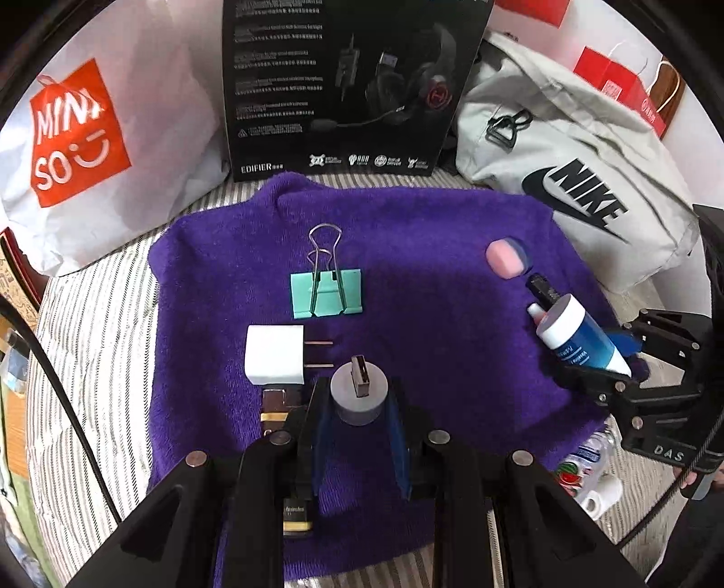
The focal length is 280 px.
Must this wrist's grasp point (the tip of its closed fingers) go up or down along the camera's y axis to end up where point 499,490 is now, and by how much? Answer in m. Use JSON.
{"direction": "down", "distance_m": 0.017}

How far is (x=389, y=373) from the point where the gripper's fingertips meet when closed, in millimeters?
32

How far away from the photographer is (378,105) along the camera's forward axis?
0.626ft

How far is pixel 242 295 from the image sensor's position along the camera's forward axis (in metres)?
0.163

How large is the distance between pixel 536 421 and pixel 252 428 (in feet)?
0.590

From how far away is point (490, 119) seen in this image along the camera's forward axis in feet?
0.693

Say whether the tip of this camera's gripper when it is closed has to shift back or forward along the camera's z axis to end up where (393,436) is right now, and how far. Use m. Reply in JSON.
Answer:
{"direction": "back", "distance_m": 0.040}

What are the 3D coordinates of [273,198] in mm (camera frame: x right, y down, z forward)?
(-55, -75, 165)

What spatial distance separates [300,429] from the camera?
8.5cm

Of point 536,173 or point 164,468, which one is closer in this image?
point 164,468

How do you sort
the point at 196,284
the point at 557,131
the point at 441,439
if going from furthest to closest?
1. the point at 557,131
2. the point at 196,284
3. the point at 441,439

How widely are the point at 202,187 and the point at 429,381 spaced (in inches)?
9.48

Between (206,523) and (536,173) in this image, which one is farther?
(536,173)

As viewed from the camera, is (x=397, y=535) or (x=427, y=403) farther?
(x=427, y=403)

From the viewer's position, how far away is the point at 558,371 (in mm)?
138

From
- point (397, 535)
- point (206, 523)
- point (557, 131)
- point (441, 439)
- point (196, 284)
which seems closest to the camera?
point (206, 523)

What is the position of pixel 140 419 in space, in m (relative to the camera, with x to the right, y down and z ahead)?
(-0.133, 0.064, 0.123)

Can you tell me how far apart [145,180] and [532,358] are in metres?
0.310

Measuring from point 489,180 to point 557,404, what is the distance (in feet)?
0.777

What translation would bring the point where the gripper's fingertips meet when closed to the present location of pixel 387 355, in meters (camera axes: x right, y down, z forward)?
(0.018, -0.010, 0.031)

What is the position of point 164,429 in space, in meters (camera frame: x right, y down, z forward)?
(-0.086, 0.052, 0.094)

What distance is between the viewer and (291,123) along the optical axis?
0.190 m

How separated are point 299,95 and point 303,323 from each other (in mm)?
181

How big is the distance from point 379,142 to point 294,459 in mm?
261

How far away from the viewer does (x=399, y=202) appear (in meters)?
0.194

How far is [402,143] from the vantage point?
23.3 cm

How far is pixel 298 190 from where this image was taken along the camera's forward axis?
0.180 m
